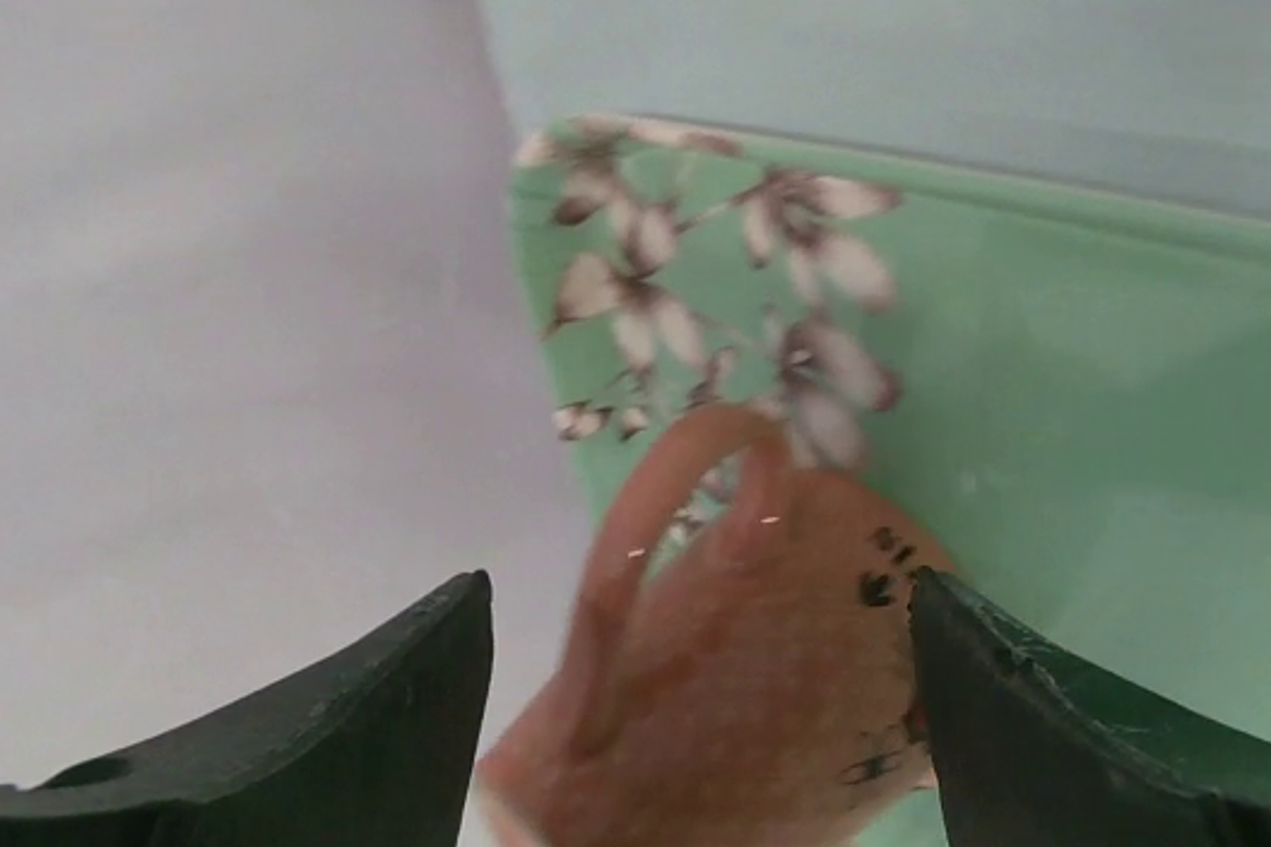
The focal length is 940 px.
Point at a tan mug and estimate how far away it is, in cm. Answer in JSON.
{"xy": [718, 732], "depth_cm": 14.6}
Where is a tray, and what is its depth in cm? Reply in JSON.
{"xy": [1178, 427], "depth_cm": 13.0}
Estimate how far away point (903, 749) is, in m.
0.156
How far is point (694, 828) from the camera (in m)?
0.143
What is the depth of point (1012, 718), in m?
0.097
